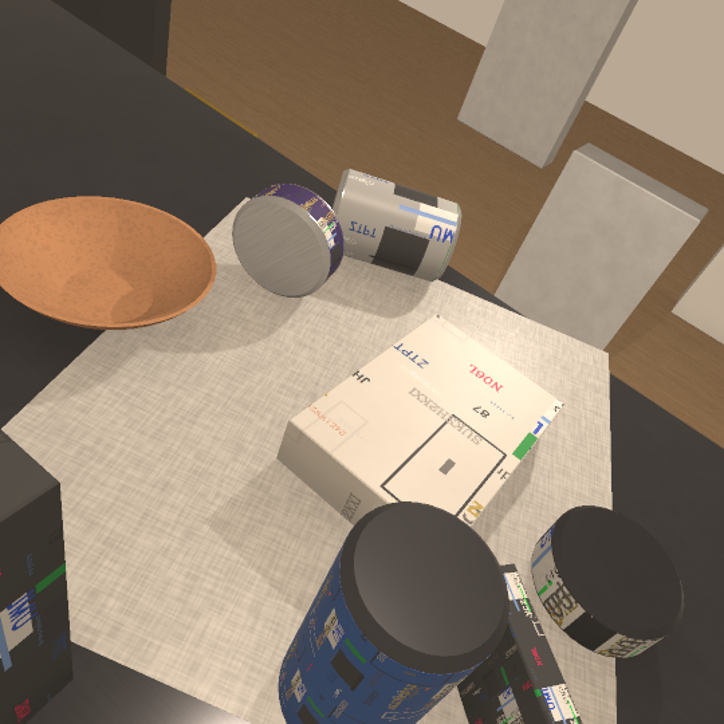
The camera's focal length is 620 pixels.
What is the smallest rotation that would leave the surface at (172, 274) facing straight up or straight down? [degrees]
39°

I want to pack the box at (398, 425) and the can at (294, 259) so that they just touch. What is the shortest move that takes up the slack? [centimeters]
8 cm

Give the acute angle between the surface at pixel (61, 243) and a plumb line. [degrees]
50°

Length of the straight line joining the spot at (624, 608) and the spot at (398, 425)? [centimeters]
16 cm

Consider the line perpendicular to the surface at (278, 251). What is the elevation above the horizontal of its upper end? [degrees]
0°

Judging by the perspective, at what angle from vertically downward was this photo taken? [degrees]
49°

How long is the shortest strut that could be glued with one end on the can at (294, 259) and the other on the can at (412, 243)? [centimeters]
3 cm

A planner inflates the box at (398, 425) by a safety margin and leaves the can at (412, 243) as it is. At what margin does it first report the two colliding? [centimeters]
7 cm

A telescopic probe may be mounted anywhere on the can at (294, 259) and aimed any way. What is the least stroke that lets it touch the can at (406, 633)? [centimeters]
25 cm

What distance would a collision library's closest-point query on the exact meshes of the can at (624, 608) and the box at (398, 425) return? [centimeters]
4 cm

